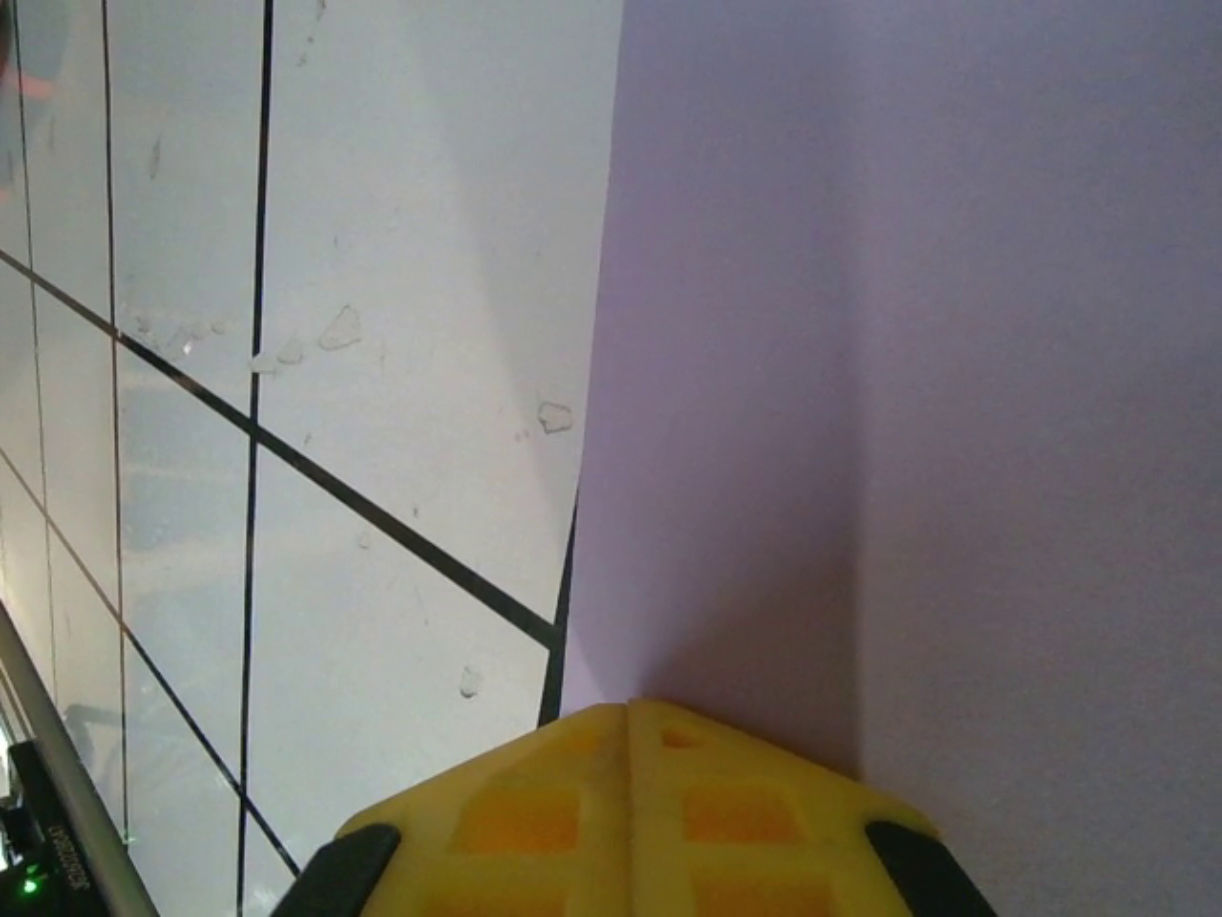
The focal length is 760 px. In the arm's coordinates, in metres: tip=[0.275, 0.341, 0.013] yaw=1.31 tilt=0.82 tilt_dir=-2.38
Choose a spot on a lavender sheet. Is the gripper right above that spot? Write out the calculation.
Lavender sheet: pixel (917, 383)
Going straight down, the gripper lands at: (646, 735)
Gap right in the picture ≈ 0.034 m
Gap up in the picture ≈ 0.043 m
Picture right, in the arm's axes = (cos(yaw), sin(yaw)) = (cos(1.31), sin(1.31)) = (0.258, 0.966)
Picture up, in the arm's axes = (-sin(yaw), cos(yaw)) = (-0.966, 0.258)
Move = gap right × picture right + gap up × picture up = 0.034 × (0.258, 0.966) + 0.043 × (-0.966, 0.258) = (-0.033, 0.044) m
Target = tip + move = (0.275, 0.341) + (-0.033, 0.044) = (0.242, 0.385) m
Length of the move = √((-0.033)² + 0.044²) = 0.055 m
Lined up (within 0.02 m)? 0.055 ≥ 0.02, so no
